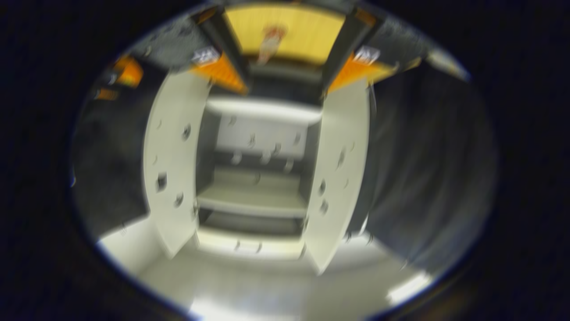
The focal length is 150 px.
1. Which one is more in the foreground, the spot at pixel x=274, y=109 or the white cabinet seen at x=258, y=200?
The closer one is the spot at pixel x=274, y=109.
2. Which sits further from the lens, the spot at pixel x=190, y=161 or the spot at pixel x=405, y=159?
The spot at pixel x=405, y=159 is the farther one.
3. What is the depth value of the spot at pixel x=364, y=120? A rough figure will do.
Roughly 27 centimetres.
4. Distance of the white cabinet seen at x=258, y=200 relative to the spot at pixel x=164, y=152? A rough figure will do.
I get 47 centimetres.
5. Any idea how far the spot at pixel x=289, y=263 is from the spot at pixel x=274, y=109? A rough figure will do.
About 156 centimetres apart.
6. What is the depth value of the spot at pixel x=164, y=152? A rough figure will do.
28 centimetres or so.
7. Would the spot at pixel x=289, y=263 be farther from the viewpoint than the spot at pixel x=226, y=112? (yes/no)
yes
